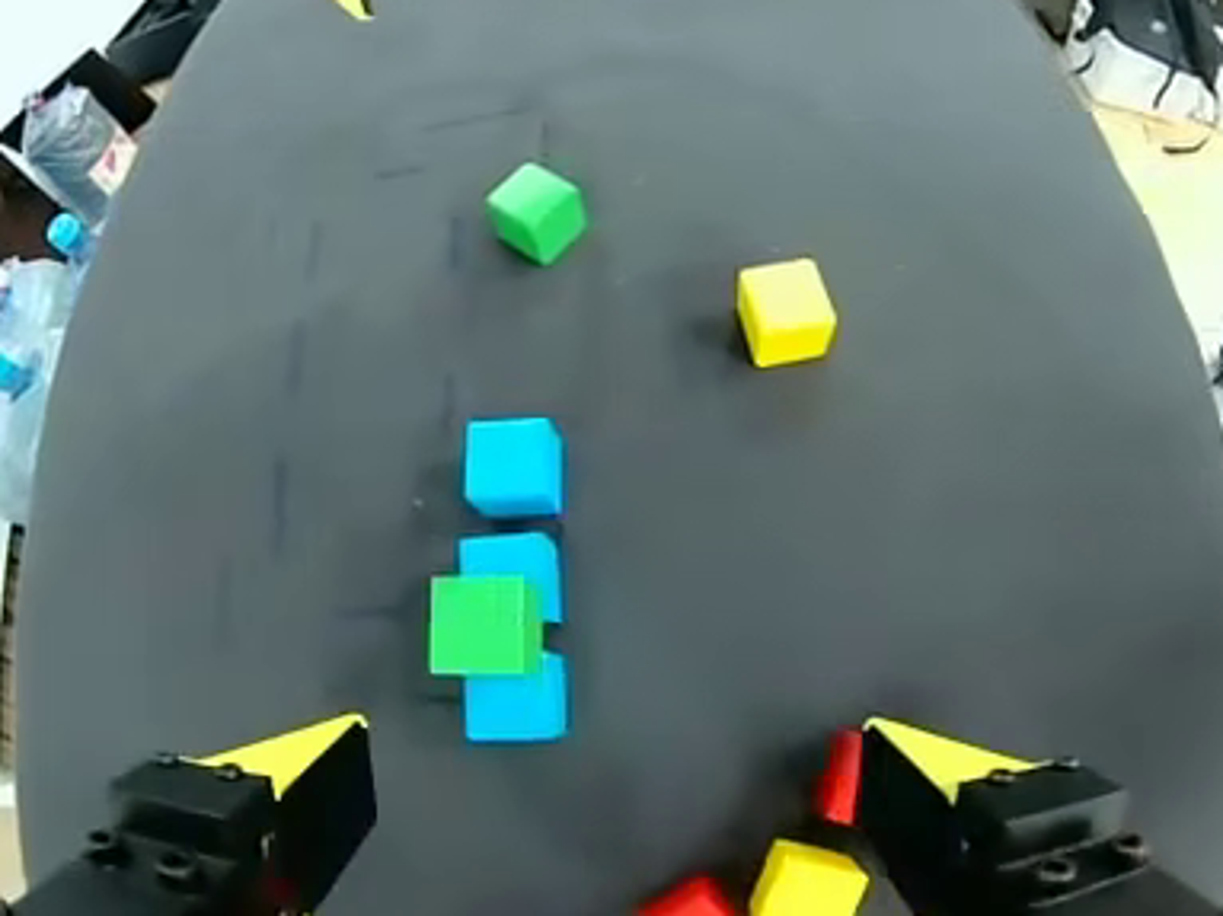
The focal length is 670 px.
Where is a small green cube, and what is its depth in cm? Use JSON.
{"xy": [486, 614], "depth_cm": 19.6}
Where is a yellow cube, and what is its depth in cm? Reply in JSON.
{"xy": [783, 301], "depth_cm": 24.6}
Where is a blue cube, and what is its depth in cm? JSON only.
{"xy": [512, 454], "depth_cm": 24.2}
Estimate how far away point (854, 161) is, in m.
0.30
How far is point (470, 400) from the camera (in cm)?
28.4
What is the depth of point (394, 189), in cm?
32.7
